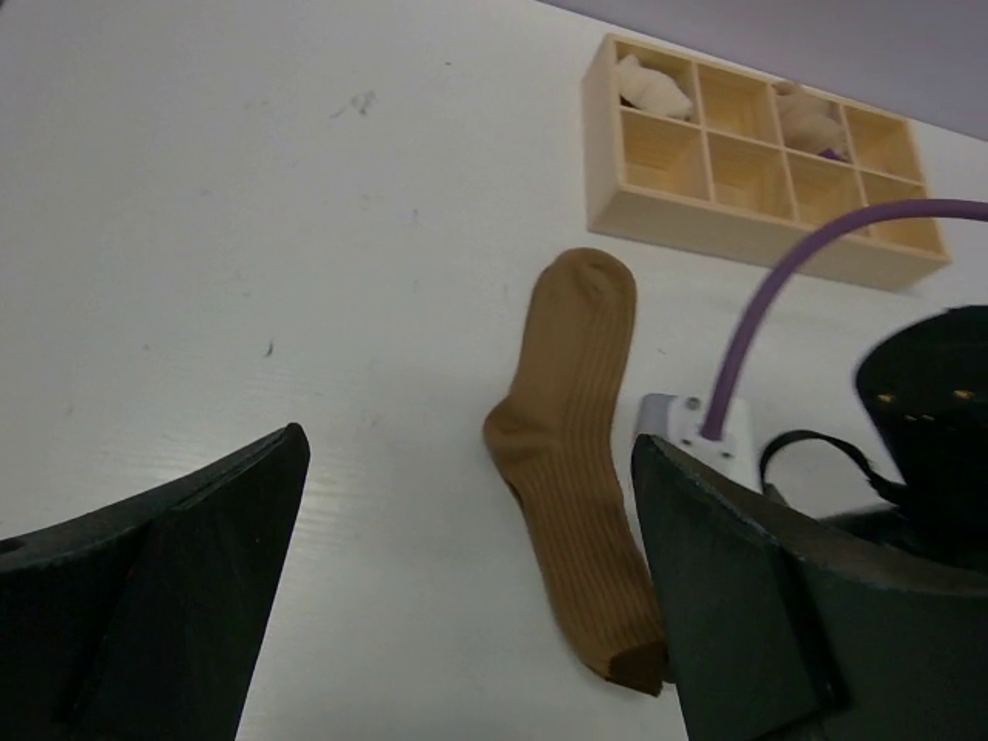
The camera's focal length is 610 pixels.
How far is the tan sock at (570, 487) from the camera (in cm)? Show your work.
Real size ≈ 26.6 cm
Opposite edges: (551, 264), (585, 662)
Size in pixels = sqrt((585 - 551)^2 + (662 - 264)^2) = 399 px
Depth = focal length * real size / size in pixels = 610 * 26.6 / 399 = 40.7 cm
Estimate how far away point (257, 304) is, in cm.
38.3
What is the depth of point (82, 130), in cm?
39.4
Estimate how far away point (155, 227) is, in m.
0.383
